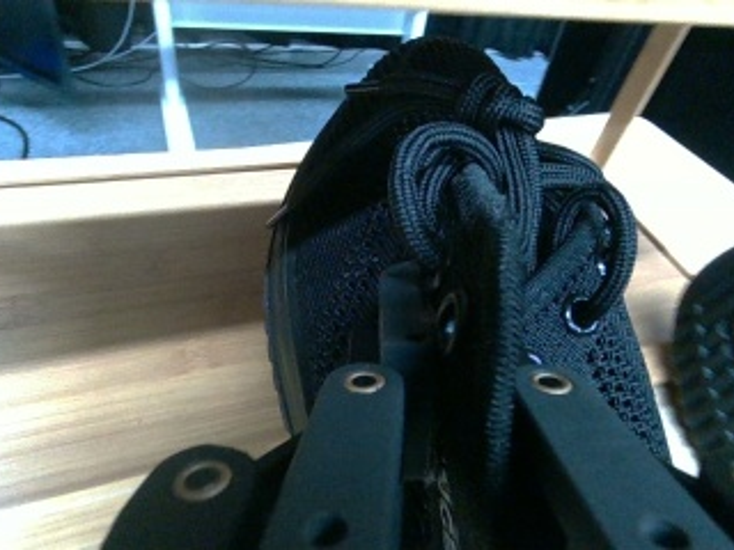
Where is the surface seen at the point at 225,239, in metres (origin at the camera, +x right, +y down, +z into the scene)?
(-0.079, -0.020, 0.283)

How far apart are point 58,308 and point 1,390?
44 millimetres

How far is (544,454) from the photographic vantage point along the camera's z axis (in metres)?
0.061

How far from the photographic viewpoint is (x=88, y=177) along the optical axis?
295 millimetres

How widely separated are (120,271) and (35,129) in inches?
56.48

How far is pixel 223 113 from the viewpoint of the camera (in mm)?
1561

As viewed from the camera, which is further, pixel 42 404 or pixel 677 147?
pixel 677 147

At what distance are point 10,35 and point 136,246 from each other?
4.610 feet

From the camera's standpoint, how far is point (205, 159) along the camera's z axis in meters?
0.321

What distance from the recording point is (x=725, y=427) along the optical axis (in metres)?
0.223

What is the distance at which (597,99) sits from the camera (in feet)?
4.731

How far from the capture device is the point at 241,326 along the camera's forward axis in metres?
0.245

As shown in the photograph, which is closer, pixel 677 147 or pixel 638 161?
pixel 638 161

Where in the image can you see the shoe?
(352, 287)

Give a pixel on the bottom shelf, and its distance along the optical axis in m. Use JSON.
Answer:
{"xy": [65, 264], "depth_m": 0.253}

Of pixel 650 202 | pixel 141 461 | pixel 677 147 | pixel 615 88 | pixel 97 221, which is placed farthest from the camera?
pixel 615 88

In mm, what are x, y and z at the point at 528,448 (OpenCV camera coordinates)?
(22, 23, 66)

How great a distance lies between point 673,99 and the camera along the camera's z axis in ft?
3.017

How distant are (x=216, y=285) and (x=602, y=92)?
1489 mm
